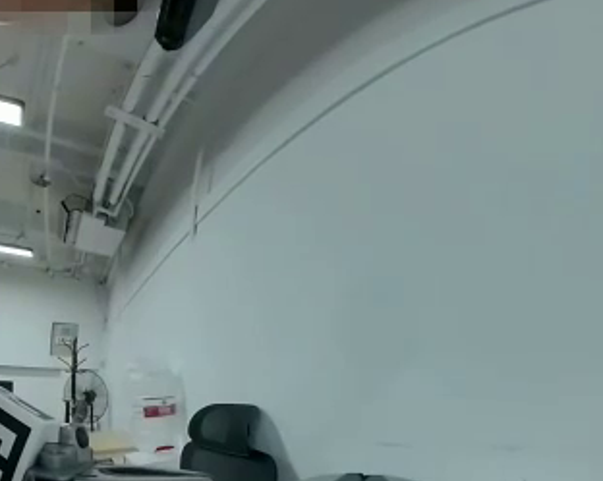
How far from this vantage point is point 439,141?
702 millimetres

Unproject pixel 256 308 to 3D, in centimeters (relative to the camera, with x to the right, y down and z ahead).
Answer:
(-17.0, 23.9, 107.0)

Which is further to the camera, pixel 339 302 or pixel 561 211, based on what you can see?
pixel 339 302

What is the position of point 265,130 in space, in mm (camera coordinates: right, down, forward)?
(-178, -531, 1484)

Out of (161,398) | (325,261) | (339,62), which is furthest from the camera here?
(161,398)

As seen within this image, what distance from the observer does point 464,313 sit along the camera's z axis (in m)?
0.505

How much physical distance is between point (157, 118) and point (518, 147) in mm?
1968

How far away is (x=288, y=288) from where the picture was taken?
0.954 meters

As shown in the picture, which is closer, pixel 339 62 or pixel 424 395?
pixel 424 395

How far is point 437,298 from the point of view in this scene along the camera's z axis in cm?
56.2

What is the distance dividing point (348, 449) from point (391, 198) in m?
0.652

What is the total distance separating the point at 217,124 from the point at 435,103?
175.8cm

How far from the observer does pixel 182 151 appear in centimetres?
277.6

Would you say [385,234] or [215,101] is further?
[215,101]

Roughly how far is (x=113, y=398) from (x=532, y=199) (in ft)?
15.013

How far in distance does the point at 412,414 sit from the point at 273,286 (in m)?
0.642

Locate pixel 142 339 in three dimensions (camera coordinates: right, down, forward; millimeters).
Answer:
(-1372, 743, 2327)

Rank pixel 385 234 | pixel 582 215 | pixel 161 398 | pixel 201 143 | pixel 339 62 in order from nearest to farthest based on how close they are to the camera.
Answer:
pixel 582 215 < pixel 385 234 < pixel 339 62 < pixel 161 398 < pixel 201 143

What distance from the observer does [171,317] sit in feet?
5.923

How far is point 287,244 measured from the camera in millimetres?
1039

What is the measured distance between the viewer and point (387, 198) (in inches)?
30.19

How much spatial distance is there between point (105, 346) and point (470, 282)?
5499 millimetres

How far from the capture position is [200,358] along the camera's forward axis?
52.98 inches
